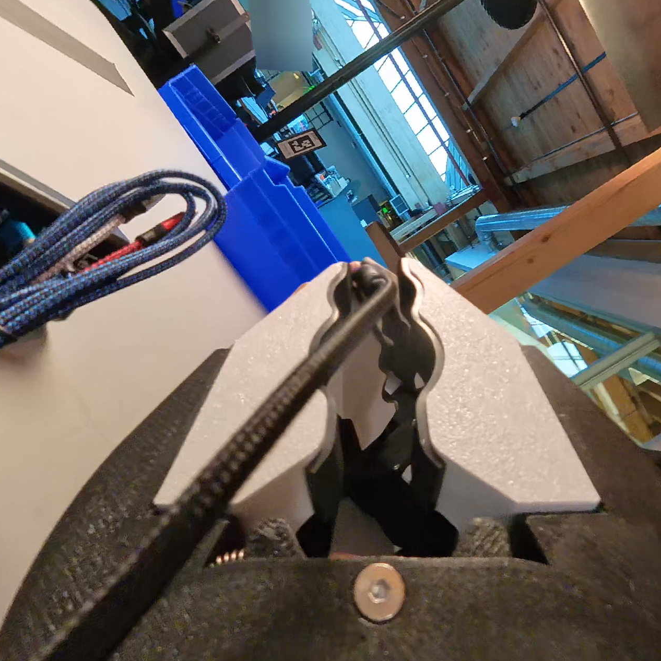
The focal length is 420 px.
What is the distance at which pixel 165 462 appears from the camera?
75mm

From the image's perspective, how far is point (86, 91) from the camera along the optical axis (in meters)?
0.42

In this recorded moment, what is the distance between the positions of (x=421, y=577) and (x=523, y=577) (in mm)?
13

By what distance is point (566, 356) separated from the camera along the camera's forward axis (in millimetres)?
4236

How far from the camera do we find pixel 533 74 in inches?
158.49

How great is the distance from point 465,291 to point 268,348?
1.80m

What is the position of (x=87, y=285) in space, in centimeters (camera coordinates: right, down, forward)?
(-6.8, -1.4, 13.1)

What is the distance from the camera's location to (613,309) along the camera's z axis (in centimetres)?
340.6

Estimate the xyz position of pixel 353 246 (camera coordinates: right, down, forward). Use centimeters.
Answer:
(6.3, -19.6, 93.8)

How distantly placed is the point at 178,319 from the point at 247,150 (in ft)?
2.52

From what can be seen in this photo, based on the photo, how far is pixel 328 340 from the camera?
9.0 centimetres

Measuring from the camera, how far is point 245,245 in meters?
0.48

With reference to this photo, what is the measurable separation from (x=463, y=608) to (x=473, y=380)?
4.3cm

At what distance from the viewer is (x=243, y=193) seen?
1.505 feet

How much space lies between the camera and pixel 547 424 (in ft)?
0.24

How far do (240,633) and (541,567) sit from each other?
37mm

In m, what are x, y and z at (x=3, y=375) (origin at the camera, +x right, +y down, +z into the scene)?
(-0.125, 0.016, 0.183)

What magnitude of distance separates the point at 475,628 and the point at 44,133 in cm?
37.6
